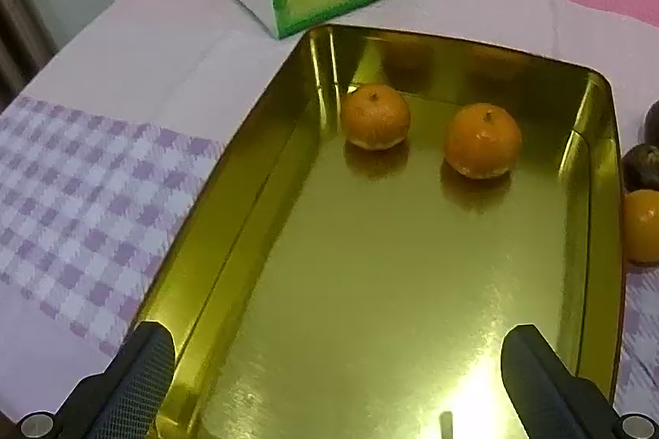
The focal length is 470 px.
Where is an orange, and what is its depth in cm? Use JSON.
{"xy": [480, 138], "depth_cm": 22.5}
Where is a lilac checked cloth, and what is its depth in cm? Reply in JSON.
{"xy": [71, 203], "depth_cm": 26.7}
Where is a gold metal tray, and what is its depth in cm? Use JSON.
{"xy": [340, 297], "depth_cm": 21.6}
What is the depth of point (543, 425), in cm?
8.3
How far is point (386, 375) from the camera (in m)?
0.192
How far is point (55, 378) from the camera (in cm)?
20.0
